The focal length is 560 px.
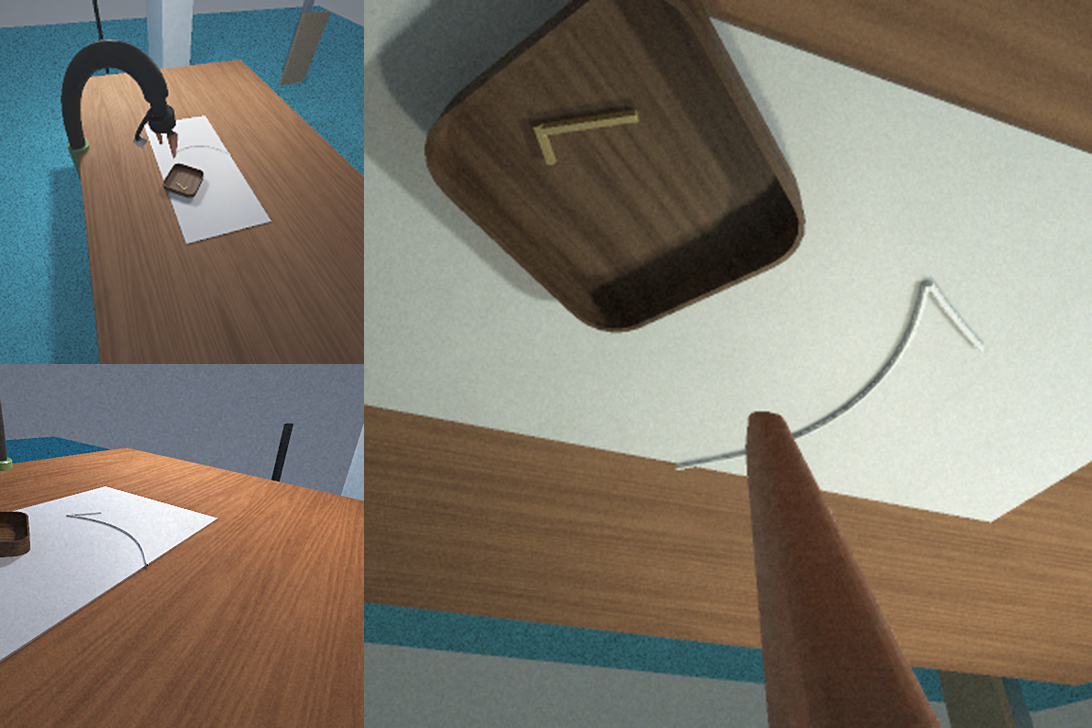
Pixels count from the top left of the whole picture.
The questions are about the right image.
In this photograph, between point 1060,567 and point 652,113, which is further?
point 1060,567

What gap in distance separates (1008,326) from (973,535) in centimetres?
30.4

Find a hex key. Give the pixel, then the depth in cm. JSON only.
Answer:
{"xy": [576, 126], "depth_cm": 23.9}

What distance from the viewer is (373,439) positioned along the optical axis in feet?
1.42

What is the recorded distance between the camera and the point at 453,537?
1.882ft

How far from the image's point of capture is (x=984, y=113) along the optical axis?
0.834ft

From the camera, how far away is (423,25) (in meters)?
0.21

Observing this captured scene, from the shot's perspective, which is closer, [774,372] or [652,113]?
[652,113]

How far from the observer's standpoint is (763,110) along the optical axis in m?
0.25

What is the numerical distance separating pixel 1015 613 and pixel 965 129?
2.294 feet

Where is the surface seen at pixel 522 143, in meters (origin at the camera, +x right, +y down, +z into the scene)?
(-0.093, -0.100, 0.248)

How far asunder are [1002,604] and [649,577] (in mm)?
436

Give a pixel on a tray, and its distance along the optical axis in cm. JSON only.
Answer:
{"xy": [622, 184], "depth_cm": 26.6}

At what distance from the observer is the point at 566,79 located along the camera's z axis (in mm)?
228

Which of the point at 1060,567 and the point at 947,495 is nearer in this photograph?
the point at 947,495

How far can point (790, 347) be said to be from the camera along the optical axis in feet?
1.18

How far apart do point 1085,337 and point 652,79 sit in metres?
0.29

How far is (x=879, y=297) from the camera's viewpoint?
0.33m

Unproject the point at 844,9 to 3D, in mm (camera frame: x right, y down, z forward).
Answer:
(44, -136, 221)
